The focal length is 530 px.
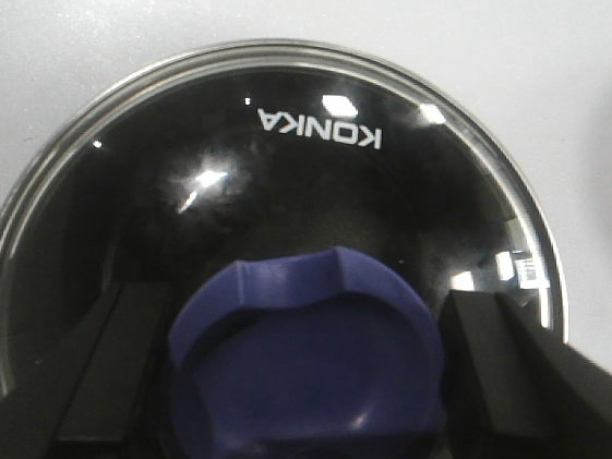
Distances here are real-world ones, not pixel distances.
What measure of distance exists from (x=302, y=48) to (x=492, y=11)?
144 mm

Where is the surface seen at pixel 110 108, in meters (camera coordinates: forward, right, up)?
(0.149, -0.054, 0.034)

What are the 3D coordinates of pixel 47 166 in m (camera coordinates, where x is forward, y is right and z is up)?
(0.149, -0.072, 0.018)

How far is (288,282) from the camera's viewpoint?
0.103 m

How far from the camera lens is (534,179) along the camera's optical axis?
0.841ft

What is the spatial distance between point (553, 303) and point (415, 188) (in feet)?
0.185

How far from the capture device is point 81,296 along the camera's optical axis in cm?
15.6

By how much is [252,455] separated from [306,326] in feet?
0.081

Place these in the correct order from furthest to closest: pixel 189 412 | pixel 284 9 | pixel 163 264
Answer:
1. pixel 284 9
2. pixel 163 264
3. pixel 189 412

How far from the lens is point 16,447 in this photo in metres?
0.070

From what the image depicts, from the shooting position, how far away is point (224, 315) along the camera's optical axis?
0.099m

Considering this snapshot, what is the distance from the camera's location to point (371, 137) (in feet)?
0.489

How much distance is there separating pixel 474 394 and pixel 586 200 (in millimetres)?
207

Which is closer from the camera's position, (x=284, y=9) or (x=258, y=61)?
(x=258, y=61)

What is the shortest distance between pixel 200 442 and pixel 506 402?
0.053 metres

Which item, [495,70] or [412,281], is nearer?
[412,281]

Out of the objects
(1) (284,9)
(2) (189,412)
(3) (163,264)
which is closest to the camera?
(2) (189,412)

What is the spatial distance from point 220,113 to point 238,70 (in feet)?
0.043

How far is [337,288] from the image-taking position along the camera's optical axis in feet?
0.332

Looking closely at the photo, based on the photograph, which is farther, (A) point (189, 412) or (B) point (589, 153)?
(B) point (589, 153)

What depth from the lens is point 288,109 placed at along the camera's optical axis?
0.146 meters

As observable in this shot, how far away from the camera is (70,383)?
0.081 metres

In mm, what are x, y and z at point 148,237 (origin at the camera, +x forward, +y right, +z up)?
(148, -43, -2)
